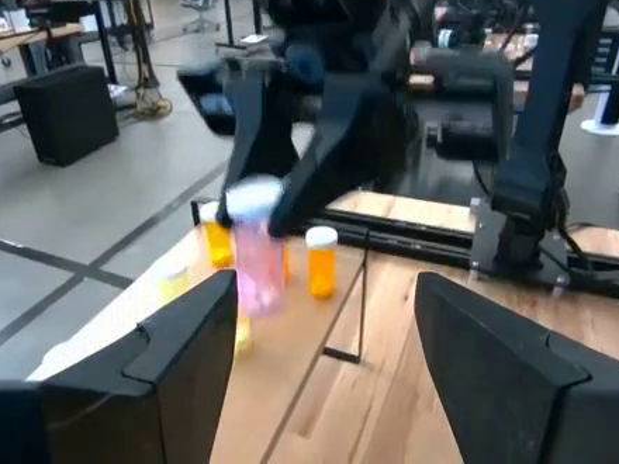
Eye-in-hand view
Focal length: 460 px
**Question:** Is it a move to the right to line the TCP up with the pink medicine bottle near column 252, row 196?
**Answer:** No

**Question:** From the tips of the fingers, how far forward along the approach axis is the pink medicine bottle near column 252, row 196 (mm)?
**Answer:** 82 millimetres from the fingertips.

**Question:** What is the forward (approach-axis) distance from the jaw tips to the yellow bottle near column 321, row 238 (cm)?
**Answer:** 25.7 centimetres from the fingertips.

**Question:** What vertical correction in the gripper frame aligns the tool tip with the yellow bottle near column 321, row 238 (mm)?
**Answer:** You'd move 94 millimetres down.

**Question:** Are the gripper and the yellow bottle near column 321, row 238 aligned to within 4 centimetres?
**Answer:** No

